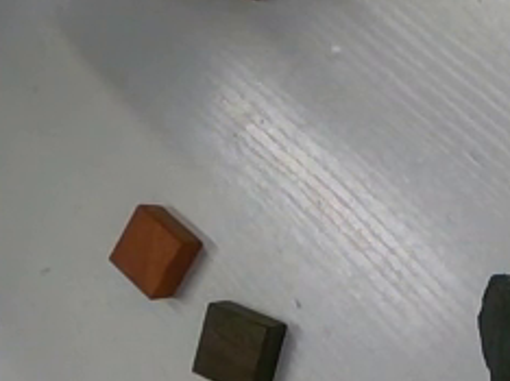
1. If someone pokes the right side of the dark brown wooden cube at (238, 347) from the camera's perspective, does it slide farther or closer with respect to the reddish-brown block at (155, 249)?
Closer.
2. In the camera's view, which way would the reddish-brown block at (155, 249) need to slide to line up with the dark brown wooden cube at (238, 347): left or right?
Right.
